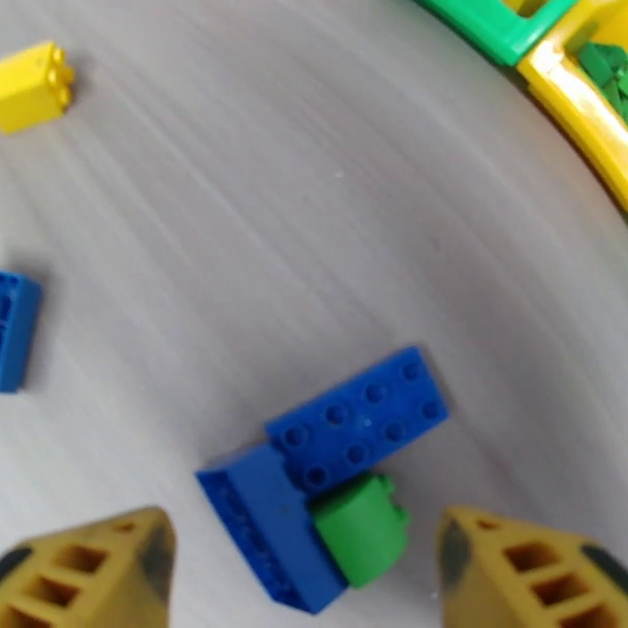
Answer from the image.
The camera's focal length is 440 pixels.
what in-plane offset gets the end effector aligned with the yellow lego at x=28, y=92 in the wrist cam view
Round it.

14cm left and 11cm up.

How much more must the gripper move forward for its fingers to be level with the small green brick at x=358, y=522? Round it.

3cm.

With respect to the gripper, is the small green brick at x=358, y=522 located on the left or on the right?

Right.

Figure out the distance from the fingertips to the small blue brick at x=335, y=437. Round it.

6cm.

Tell me how much farther the gripper must advance to line up with the yellow lego at x=28, y=92. Round it.

12cm.

